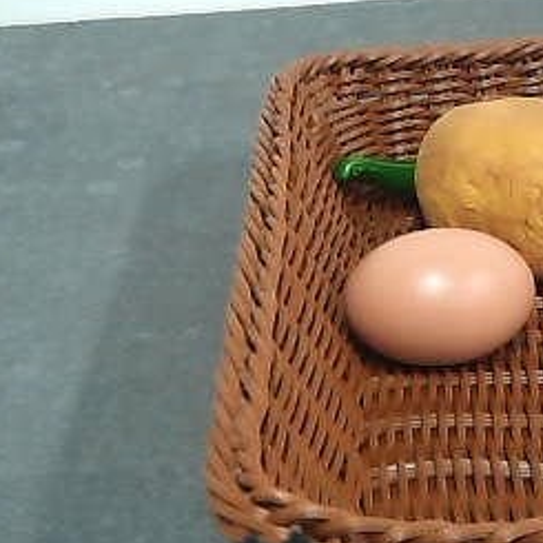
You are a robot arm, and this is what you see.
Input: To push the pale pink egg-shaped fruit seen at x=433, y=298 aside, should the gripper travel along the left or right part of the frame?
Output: Right
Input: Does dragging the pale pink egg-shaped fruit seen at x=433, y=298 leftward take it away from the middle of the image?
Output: No
